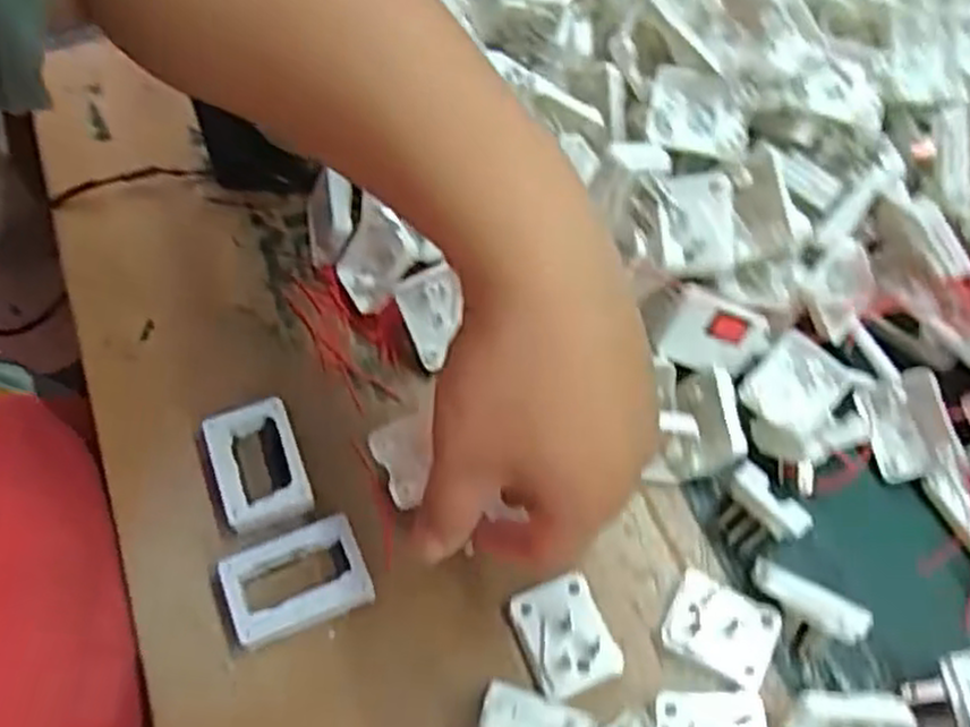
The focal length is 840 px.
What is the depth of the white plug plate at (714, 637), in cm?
37.7
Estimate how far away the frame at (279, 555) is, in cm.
38.2
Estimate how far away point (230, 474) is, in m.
0.40
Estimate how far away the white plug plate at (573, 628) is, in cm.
37.4
